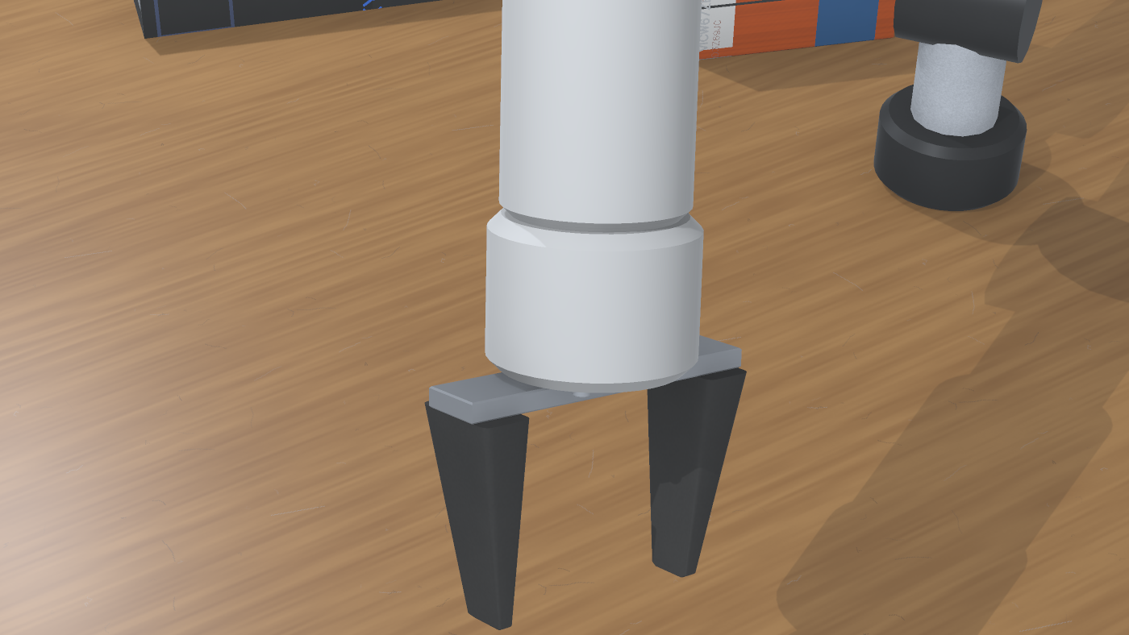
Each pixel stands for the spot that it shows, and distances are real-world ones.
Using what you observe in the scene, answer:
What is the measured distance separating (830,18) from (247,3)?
306 millimetres

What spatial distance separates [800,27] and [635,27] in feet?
1.918

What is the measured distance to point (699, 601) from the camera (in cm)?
80.3

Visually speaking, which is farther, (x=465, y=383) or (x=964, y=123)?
(x=964, y=123)

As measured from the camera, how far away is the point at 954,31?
37.93 inches

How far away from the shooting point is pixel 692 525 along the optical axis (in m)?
0.629

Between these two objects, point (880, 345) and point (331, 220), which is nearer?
point (880, 345)

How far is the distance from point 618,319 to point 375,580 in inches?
10.77

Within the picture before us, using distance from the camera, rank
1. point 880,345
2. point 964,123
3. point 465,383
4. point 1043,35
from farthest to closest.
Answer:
point 1043,35 > point 964,123 > point 880,345 > point 465,383

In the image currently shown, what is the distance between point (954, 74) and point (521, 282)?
46.1 centimetres

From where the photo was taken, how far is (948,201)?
1005mm

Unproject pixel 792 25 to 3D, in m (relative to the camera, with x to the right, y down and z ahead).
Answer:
(0.119, -0.152, 1.121)

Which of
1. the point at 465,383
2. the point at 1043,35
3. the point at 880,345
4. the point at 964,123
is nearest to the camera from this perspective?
the point at 465,383

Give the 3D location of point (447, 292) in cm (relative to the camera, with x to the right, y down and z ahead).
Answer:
(-5.2, -1.1, 95.5)

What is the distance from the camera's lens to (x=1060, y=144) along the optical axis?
106.1 cm

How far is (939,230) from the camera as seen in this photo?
1000 millimetres

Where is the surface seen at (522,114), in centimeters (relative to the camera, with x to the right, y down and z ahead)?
(-1.1, -5.4, 56.7)

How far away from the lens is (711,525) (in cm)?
83.7

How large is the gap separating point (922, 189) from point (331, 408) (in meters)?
0.303

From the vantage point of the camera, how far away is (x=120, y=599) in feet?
2.624

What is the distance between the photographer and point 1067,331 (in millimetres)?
939

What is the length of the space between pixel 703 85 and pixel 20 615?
18.48 inches
